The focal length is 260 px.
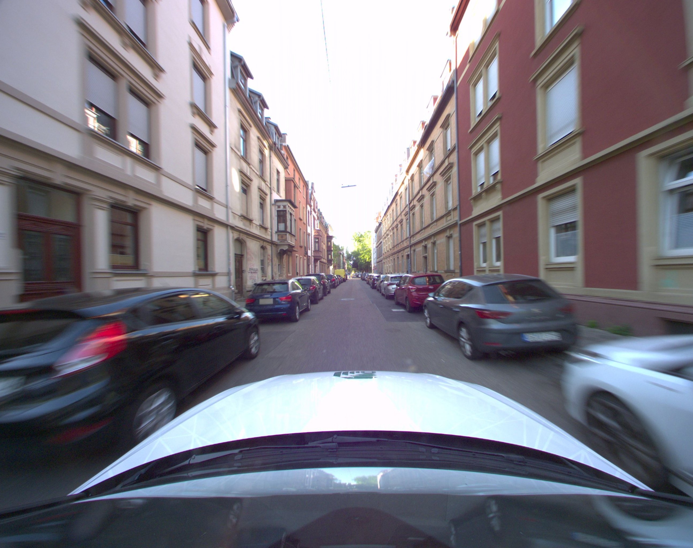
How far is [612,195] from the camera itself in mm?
5792

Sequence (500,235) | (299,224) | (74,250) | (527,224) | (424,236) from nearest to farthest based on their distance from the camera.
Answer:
(74,250)
(527,224)
(500,235)
(424,236)
(299,224)

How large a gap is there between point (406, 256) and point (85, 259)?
25576 mm

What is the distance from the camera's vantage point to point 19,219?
4883 mm

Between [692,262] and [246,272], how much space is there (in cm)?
1597

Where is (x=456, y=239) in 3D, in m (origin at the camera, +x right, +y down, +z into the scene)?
(5.90, -1.85, 14.59)

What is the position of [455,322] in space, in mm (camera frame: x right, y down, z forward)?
(2039, 963, 5063)

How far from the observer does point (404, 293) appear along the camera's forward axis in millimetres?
10536

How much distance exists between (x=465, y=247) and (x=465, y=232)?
760mm

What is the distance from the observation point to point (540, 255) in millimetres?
8028

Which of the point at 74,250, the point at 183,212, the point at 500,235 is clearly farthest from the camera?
the point at 500,235

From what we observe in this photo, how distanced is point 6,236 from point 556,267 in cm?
1240

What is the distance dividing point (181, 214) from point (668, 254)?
1321cm

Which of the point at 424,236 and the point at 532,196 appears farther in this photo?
the point at 424,236

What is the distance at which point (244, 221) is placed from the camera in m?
15.0

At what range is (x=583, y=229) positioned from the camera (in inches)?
257

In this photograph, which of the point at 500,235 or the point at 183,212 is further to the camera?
the point at 500,235

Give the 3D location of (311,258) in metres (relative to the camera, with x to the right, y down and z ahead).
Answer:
(-5.90, -2.00, 38.86)

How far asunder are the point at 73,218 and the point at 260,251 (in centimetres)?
1114

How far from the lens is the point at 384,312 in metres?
9.76

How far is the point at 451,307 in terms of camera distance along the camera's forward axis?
5181 millimetres

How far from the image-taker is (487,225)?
11.2 m
